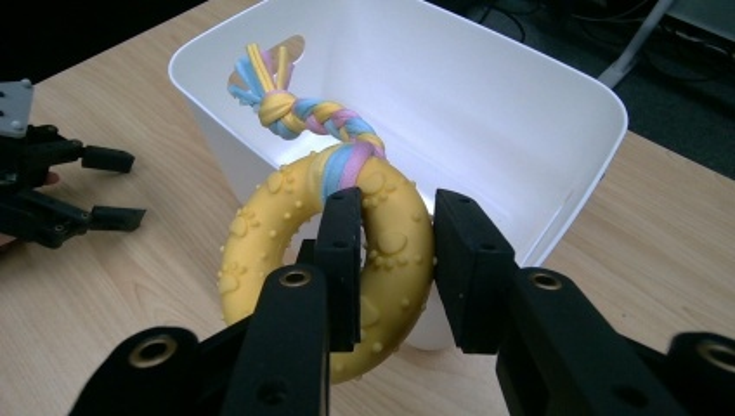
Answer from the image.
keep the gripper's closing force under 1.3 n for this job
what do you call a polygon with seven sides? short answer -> a heptagon
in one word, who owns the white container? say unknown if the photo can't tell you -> unknown
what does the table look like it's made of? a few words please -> light wood or wood-effect laminate
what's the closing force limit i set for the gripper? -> the gripper's closing force should stay under 1.3 n.
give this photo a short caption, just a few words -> gripper holding a yellow ring toy
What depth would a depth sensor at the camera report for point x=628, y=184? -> 37.7cm
